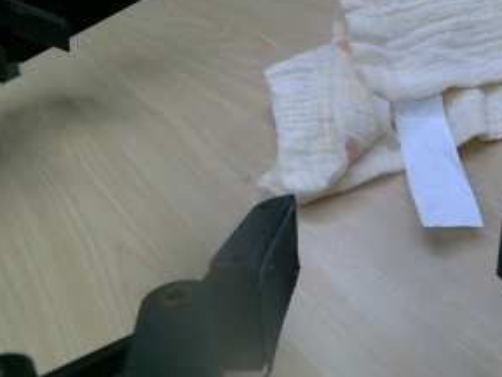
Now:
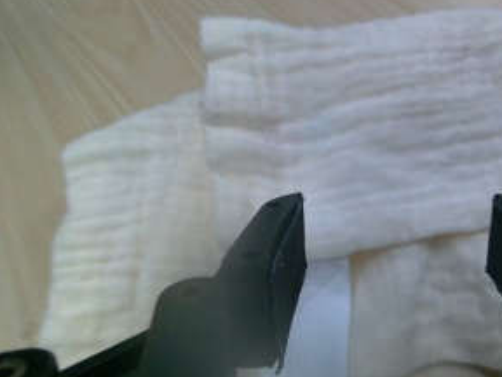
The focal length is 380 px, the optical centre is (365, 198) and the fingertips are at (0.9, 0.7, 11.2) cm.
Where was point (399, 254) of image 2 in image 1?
[468, 93]
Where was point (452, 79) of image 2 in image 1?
[478, 10]
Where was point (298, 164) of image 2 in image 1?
[401, 61]
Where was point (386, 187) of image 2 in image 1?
[454, 63]
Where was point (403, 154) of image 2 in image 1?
[459, 48]
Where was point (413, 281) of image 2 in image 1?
[479, 106]
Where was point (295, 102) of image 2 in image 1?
[394, 29]
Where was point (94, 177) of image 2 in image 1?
[285, 82]
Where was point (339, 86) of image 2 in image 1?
[417, 18]
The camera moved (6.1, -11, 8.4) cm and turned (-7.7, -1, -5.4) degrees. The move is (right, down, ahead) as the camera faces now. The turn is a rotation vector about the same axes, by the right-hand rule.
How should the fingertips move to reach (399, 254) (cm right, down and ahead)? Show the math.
In image 1: (468, 93)
Lens distortion: small
Corrected for the turn = (468, 93) rotated by (7.7, 1, 5.4) degrees = (493, 46)
Disparity in y = 46 − 254 = -208 px
Pixels from centre = 46 − 198 = -152 px
Depth = (focal length × move down − pixels from centre × move ahead) / disparity = (380 × (-11) − (-152) × 8.4) / (-208) = (-4180 − (-1276.8)) / (-208) = -2903.2 / (-208) = 14.0 cm
Right of the camera = (x − centre x) × depth / focal length = (399 − 365) × 14.0 / 380 = 1.3 cm
Down from the camera = (y − centre y) × depth / focal length = (254 − 198) × 14.0 / 380 = 2.1 cm
From the fingertips = (right, down, depth) − fingertips = (1.3, 2.1, 14.0) − (0.9, 0.7, 11.2) = (0.4, 1.4, 2.8) cm
Between the fingers? no
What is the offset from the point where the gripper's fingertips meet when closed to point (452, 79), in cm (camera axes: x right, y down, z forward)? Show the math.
In image 1: (478, 10)
Lens distortion: small
Corrected for the turn = (478, 10) rotated by (7.7, 1, 5.4) degrees = (516, -47)
Disparity in y = -47 − 79 = -126 px
Pixels from centre = -47 − 198 = -245 px
Depth = (focal length × move down − pixels from centre × move ahead) / disparity = (380 × (-11) − (-245) × 8.4) / (-126) = (-4180 − (-2058)) / (-126) = -2122 / (-126) = 16.8 cm
Right of the camera = (x − centre x) × depth / focal length = (452 − 365) × 16.8 / 380 = 3.8 cm
Down from the camera = (y − centre y) × depth / focal length = (79 − 198) × 16.8 / 380 = -5.3 cm
From the fingertips = (right, down, depth) − fingertips = (3.8, -5.3, 16.8) − (0.9, 0.7, 11.2) = (2.9, -6.0, 5.6) cm
Between the fingers? no
